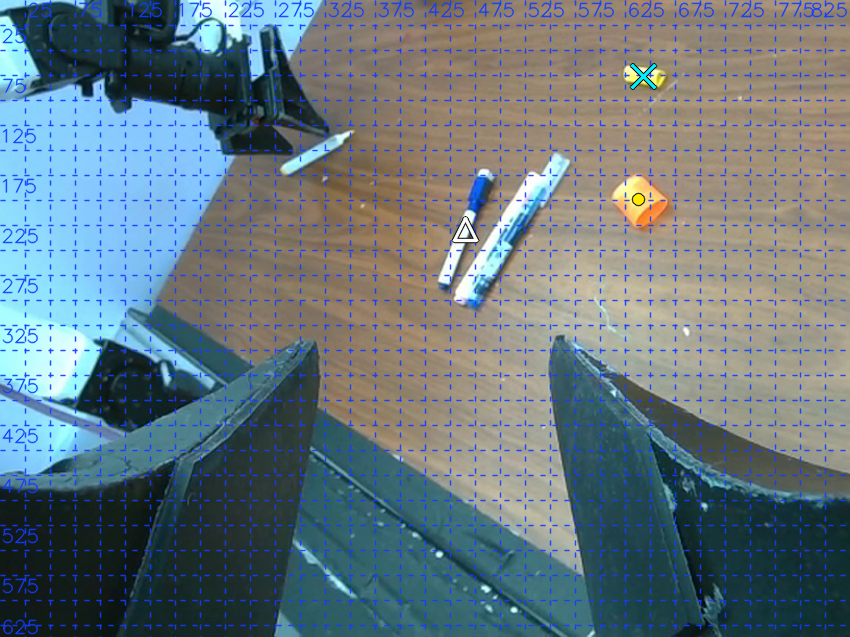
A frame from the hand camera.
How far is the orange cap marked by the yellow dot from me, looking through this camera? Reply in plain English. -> 41.5 cm from the camera.
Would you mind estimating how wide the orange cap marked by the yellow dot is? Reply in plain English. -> That'd be about 3.6 cm.
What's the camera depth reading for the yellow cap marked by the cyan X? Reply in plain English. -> Somewhere near 46.4 cm.
